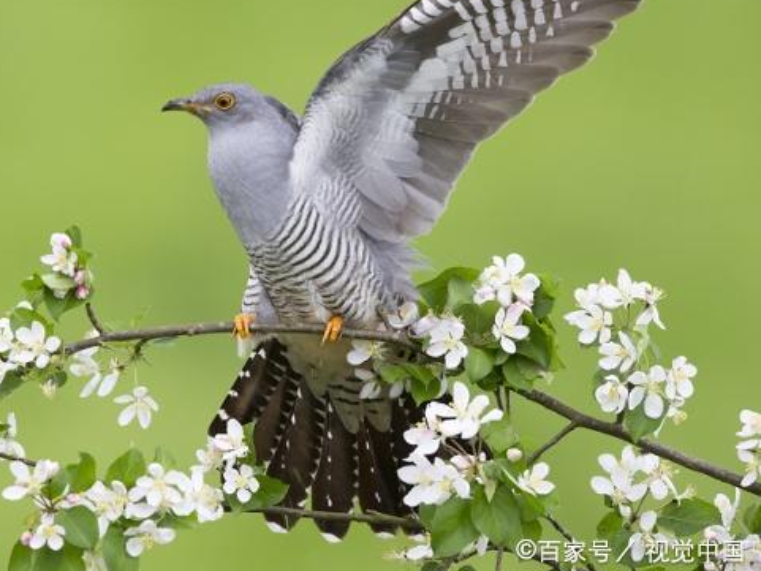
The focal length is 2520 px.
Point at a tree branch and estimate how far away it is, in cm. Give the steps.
Position in the image: (412, 345)
Edges: (70, 345), (758, 483)
Span in pixels = √((758 - 70)² + (483 - 345)²) = 702 px
Real span ≈ 32.0 cm
Depth = focal length · real span / span in pixels = 2520 · 32.0 / 702 = 114.9 cm
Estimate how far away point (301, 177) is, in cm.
141.0
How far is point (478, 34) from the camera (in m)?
1.33
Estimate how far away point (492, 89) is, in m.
1.34
